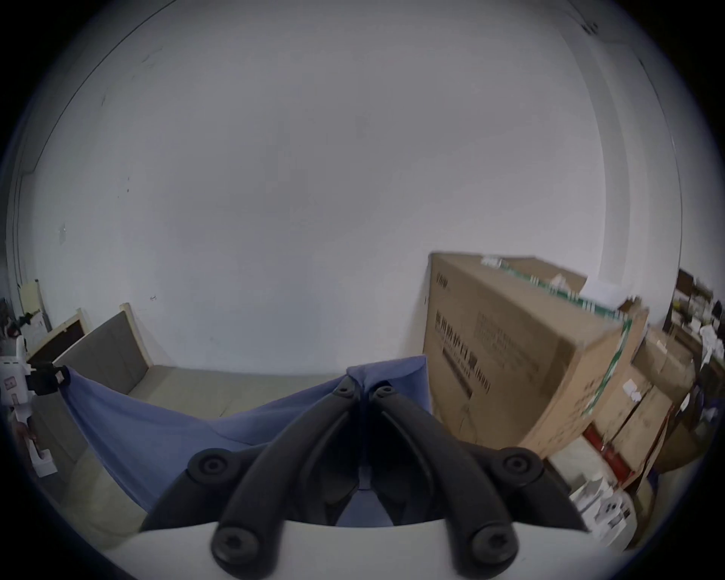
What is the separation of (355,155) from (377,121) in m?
0.158

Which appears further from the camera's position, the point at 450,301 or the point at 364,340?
the point at 364,340

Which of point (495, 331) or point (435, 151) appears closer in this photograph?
point (495, 331)

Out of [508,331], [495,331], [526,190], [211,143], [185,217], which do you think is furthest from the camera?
[526,190]

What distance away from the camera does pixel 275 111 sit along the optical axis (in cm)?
54.0

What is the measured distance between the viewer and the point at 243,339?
812mm

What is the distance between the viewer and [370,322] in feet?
2.757

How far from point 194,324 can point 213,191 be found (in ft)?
1.903

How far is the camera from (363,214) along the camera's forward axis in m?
0.703

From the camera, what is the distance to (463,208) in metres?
0.721

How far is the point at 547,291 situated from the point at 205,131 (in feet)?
3.993

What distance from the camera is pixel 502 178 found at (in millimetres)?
683

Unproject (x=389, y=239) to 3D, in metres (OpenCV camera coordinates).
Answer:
(0.095, -0.179, 0.740)

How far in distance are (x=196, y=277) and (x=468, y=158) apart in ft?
3.842

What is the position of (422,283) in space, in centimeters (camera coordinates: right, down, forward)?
(23.2, -2.9, 80.7)

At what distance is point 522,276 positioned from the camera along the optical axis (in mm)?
510

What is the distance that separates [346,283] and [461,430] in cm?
62.7

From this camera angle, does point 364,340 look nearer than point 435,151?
No

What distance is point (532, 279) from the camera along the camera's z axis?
47.9 centimetres

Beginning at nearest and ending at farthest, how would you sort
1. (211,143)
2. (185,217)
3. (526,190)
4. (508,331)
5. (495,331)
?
(508,331)
(495,331)
(211,143)
(185,217)
(526,190)

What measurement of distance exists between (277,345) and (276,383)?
16.6 cm

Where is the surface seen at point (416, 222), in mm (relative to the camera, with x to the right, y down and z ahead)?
(193, -244, 727)

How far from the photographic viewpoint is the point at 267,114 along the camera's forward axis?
539mm
